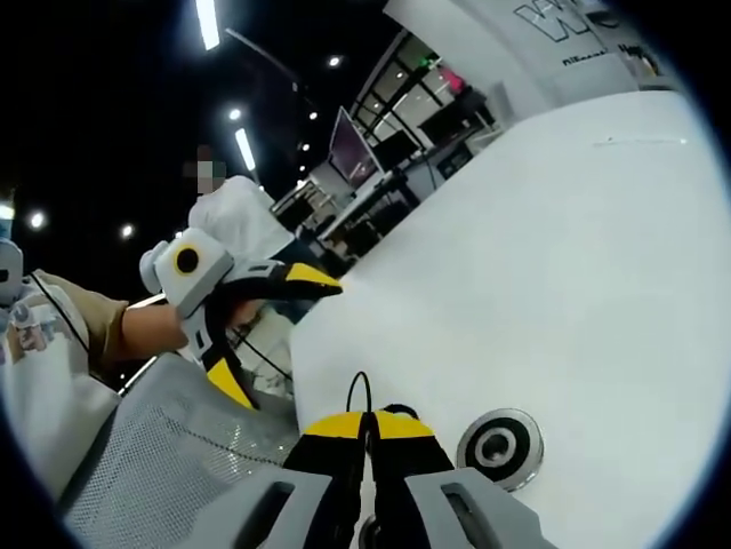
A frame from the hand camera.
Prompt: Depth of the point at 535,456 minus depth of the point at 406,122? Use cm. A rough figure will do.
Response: -283 centimetres

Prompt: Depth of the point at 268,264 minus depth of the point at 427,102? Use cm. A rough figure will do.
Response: -215 centimetres

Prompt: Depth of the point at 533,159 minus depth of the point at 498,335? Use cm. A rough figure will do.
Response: 17 centimetres

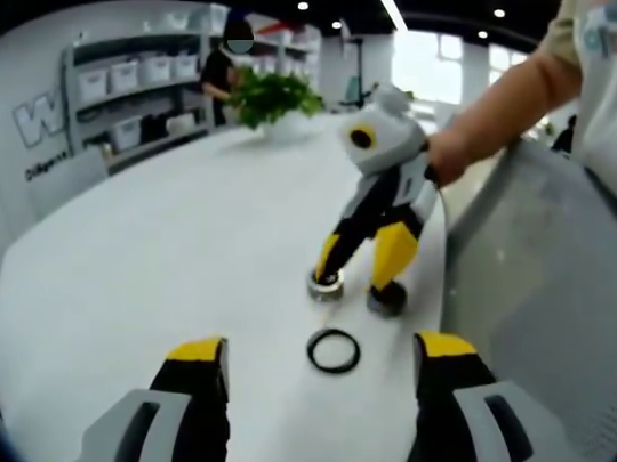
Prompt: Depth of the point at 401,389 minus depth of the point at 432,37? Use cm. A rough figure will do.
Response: -285 centimetres

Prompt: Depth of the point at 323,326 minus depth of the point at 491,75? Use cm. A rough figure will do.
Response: -259 centimetres

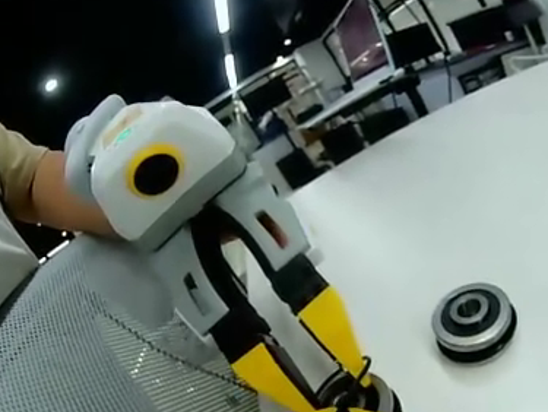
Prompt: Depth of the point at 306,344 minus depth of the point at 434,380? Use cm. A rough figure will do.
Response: 9 centimetres

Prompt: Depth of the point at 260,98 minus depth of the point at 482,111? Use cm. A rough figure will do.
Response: 283 centimetres

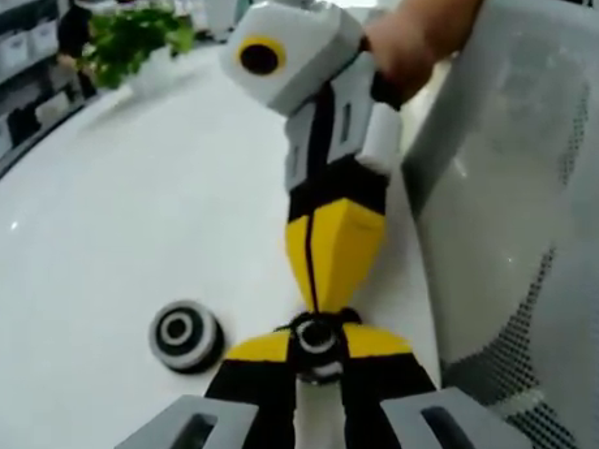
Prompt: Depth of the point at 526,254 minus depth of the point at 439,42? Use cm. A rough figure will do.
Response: -4 centimetres

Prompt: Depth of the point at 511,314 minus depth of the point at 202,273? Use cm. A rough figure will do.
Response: -5 centimetres

